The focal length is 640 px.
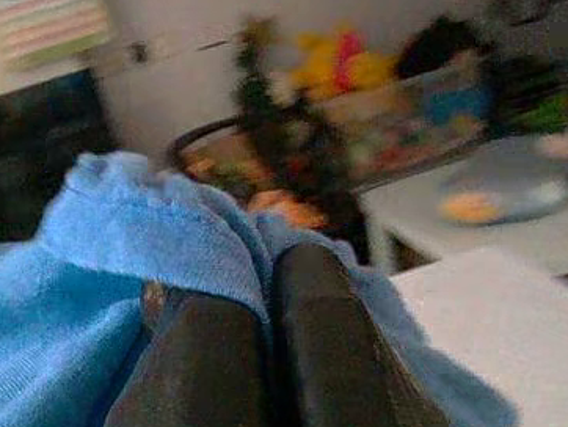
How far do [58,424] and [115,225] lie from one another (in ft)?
0.104

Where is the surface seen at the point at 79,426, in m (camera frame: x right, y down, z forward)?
(-0.031, 0.033, 0.094)

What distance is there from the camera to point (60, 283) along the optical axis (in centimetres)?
11.2

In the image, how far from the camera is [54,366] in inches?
3.93

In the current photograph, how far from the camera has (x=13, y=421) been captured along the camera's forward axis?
0.305ft

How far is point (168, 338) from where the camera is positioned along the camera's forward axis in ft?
0.229

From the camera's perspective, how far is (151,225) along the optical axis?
93 mm

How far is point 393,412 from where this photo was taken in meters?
0.064

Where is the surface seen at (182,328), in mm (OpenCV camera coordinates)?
(-11, 13, 71)

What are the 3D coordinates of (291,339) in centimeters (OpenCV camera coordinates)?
(0.1, 1.4, 7.3)

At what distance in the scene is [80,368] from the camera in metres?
0.098

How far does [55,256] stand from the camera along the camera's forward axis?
0.110m

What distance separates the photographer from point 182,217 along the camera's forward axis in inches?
3.63
